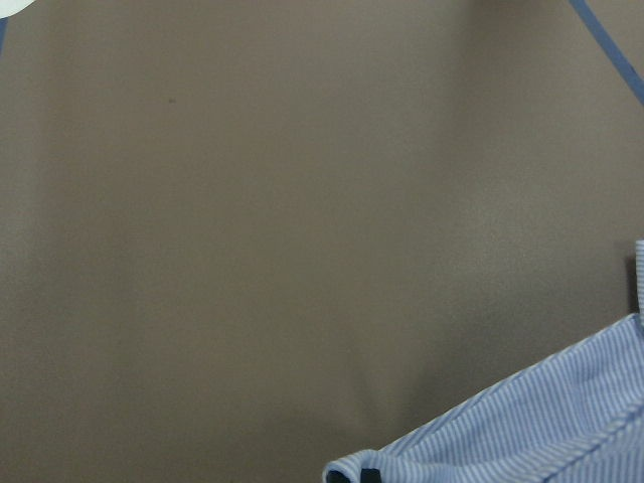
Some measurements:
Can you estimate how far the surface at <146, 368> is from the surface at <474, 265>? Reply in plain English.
Roughly 0.163 m in a straight line.
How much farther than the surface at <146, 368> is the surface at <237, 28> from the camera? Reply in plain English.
0.106 m, approximately.
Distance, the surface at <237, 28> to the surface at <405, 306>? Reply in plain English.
Best guess: 0.225 m.
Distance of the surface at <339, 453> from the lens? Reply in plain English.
About 0.193 m.
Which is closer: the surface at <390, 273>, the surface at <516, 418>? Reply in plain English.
The surface at <516, 418>, I think.
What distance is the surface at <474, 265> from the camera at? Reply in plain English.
Roughly 0.229 m.
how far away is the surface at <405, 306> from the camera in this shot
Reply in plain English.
Its depth is about 0.221 m.
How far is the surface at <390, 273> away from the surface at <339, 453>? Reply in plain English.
Just about 0.085 m.
